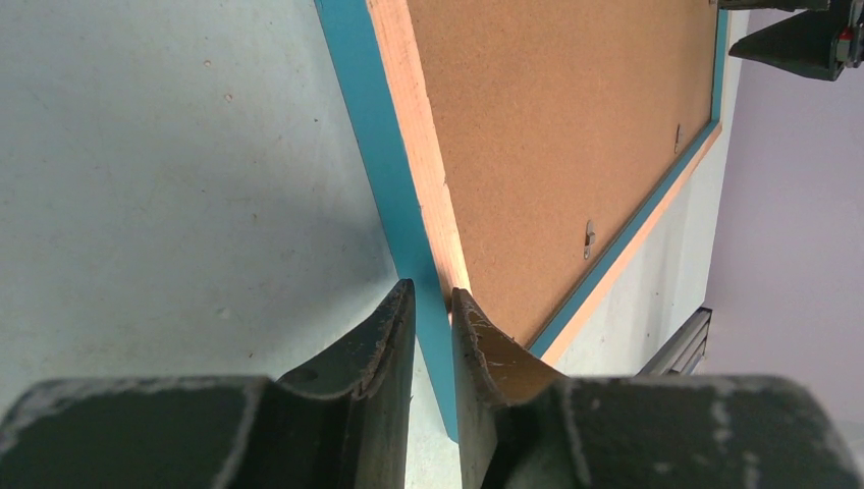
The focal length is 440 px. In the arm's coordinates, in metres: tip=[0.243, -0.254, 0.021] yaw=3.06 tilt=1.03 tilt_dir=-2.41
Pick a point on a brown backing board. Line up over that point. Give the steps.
Brown backing board: pixel (568, 82)
Going straight down, the gripper lands at: (428, 297)
Gap right in the image: about 0.107 m
Gap up in the image: about 0.082 m
Image right, in the arm's axes = (cos(yaw), sin(yaw)) = (cos(3.06), sin(3.06)) = (-0.997, 0.082)
Image up, in the arm's axes = (-sin(yaw), cos(yaw)) = (-0.082, -0.997)
Move = gap right * image right + gap up * image up = 0.107 * (-0.997, 0.082) + 0.082 * (-0.082, -0.997) = (-0.113, -0.073) m
Target = tip + move = (0.243, -0.254) + (-0.113, -0.073) = (0.130, -0.327) m
Length of the move = sqrt((-0.113)^2 + (-0.073)^2) = 0.135 m
Lined up before the move (within 0.02 m)? 0.135 >= 0.02, so no
